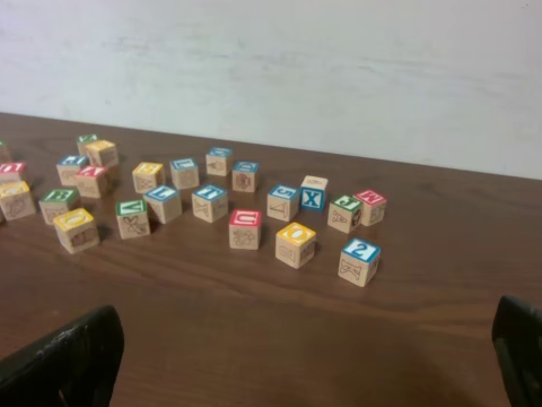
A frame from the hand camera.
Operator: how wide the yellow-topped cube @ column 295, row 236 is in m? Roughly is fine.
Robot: 0.04 m
